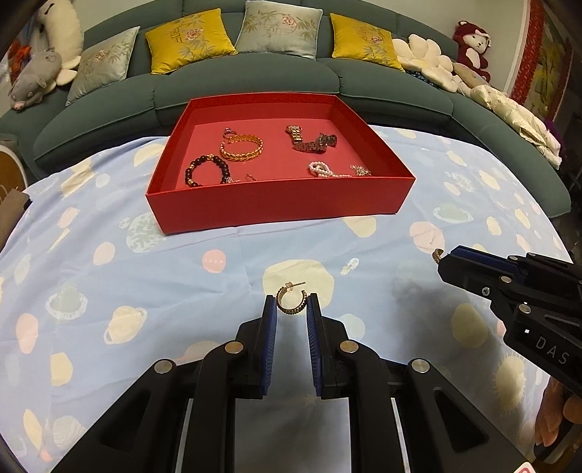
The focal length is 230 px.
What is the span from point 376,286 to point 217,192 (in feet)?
0.473

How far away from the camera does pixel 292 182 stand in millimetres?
174

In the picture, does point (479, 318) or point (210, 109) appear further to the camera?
point (210, 109)

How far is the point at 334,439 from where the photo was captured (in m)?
0.103

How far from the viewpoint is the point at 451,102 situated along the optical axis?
864mm

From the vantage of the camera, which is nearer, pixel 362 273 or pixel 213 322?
pixel 213 322

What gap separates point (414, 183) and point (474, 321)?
190 millimetres

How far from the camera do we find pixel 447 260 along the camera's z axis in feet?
0.404

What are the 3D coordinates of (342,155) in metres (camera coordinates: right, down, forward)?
(0.069, -0.109, 0.295)

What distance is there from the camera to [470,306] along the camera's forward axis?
0.541 feet

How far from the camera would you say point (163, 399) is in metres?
0.049

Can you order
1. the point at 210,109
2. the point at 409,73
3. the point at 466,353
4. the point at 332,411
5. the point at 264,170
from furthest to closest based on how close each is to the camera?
the point at 409,73
the point at 210,109
the point at 264,170
the point at 466,353
the point at 332,411

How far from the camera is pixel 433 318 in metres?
0.158

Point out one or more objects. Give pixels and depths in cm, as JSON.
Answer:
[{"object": "sofa", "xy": [255, 75], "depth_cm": 68.1}, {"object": "tabletop", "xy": [104, 286], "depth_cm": 15.3}]

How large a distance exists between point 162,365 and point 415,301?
0.181 m

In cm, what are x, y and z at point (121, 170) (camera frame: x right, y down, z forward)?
(-23.3, -9.3, 25.0)

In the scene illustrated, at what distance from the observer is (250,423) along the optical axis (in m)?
0.108

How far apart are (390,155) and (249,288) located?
196 mm
